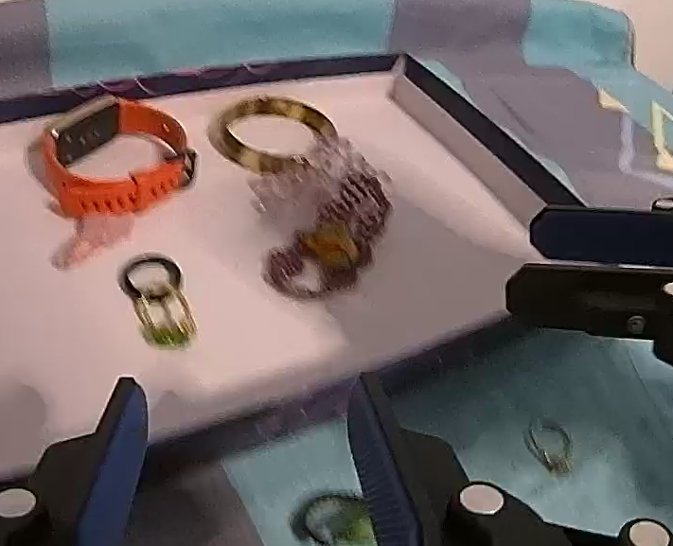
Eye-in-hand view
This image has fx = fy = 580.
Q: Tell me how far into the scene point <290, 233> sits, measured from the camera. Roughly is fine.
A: 10 inches
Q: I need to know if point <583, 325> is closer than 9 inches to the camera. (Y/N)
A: Y
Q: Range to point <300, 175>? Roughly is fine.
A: 10 inches
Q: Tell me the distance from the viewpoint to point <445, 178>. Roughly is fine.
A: 12 inches
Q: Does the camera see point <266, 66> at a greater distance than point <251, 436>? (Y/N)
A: Y
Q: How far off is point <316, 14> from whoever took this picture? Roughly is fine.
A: 15 inches
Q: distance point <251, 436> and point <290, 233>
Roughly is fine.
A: 4 inches
